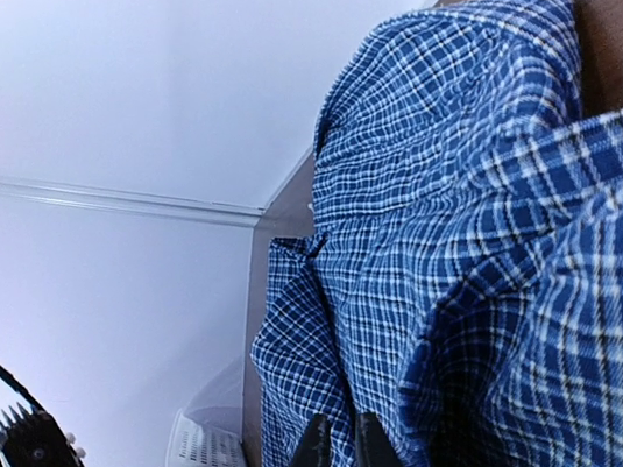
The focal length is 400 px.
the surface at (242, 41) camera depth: 24 cm
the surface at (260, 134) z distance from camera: 38 cm
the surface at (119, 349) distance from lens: 60 cm
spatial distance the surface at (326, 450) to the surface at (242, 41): 24 cm
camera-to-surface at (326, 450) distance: 8 cm
